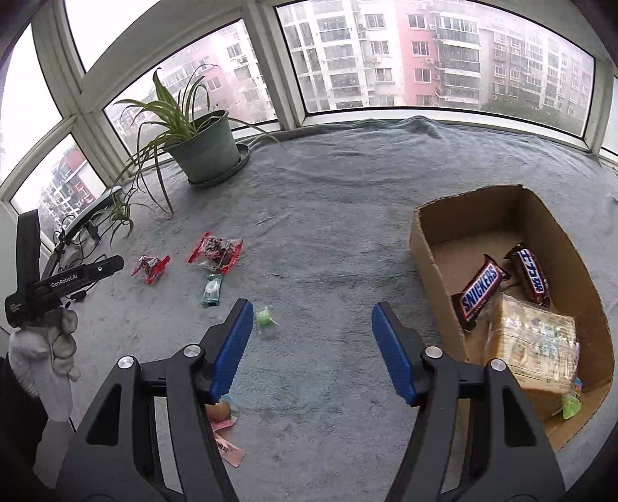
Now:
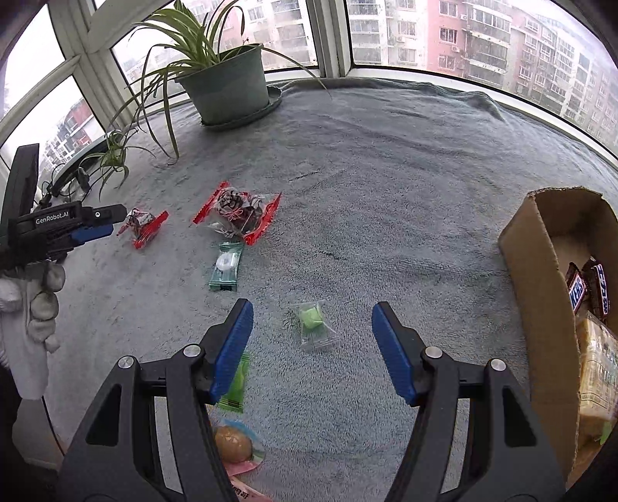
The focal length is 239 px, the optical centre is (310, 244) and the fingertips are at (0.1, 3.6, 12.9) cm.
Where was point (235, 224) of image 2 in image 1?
[215, 261]
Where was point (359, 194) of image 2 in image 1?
[299, 231]
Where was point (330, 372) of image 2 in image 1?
[278, 352]
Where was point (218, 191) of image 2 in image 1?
[204, 239]
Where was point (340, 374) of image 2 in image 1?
[284, 352]
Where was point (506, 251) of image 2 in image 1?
[413, 256]
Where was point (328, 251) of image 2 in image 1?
[276, 273]
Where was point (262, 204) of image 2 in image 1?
[232, 246]
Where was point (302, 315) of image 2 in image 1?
[259, 316]
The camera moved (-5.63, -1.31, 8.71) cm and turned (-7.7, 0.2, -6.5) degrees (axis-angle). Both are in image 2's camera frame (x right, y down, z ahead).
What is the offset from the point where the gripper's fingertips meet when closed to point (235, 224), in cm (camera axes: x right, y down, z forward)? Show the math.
In image 1: (215, 261)
Lens distortion: too large to triangulate
Depth ≈ 19.7 cm
Right of the camera ≈ -6.4 cm
Down from the camera ≈ -1.6 cm
From the fingertips = (right, down, depth) - fingertips = (-6.4, -1.6, 19.7) - (0.1, 3.6, 12.9) = (-6.5, -5.2, 6.8) cm
Would the fingertips close on that exact spot? no
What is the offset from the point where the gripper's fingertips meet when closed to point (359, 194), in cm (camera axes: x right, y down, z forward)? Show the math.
In image 1: (299, 231)
Lens distortion: small
Without the rotation = (299, 231) rotated by (7.7, -0.2, 6.5) degrees = (301, 197)
Parallax in x = 301 - 359 = -58 px
Pixels from centre = 301 - 310 = -9 px
Depth = (focal length * move right - pixels from centre * move ahead) / parallax = (239 * (-5.63) - (-9) * 8.71) / (-58) = (-1345.57 - (-78.39)) / (-58) = -1267.18 / (-58) = 21.8 cm
Right of the camera ≈ 4.7 cm
Down from the camera ≈ -4.7 cm
From the fingertips = (right, down, depth) - fingertips = (4.7, -4.7, 21.8) - (0.1, 3.6, 12.9) = (4.6, -8.3, 8.9) cm
Would the fingertips close on that exact spot? no
